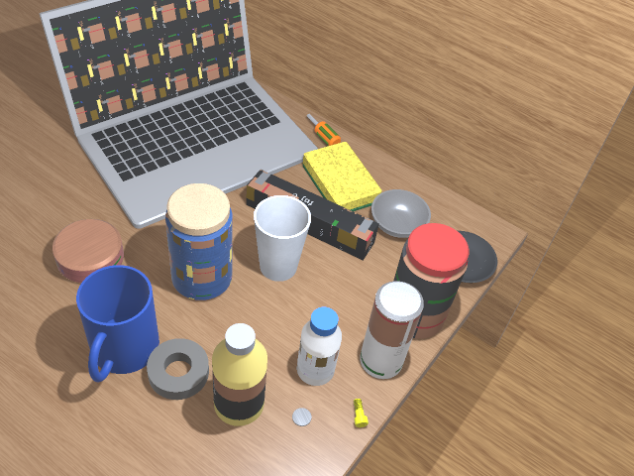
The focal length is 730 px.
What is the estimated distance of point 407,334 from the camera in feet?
2.64

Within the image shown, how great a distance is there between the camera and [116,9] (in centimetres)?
101.8

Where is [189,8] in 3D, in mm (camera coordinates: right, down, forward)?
(-189, -340, 1080)

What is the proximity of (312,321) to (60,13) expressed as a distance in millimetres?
551

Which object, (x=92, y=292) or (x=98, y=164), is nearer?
(x=92, y=292)

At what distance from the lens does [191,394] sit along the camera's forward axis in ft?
2.75

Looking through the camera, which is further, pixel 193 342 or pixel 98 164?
pixel 98 164

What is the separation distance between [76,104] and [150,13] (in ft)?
0.55

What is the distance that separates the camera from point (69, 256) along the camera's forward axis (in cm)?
90.9

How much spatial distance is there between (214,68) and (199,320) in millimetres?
446

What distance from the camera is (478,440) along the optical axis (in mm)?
1518

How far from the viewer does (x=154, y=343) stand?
2.793ft

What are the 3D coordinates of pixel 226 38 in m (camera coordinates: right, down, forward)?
(-0.142, -0.312, 1.140)

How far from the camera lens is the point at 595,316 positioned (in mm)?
1750

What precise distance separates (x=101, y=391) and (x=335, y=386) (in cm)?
27.1

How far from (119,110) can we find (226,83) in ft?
0.60

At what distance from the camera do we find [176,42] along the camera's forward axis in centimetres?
109.5

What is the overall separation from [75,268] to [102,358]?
5.27 inches

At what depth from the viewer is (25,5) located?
1.29m

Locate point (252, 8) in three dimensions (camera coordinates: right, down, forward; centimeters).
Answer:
(-13.3, -46.9, 149.1)
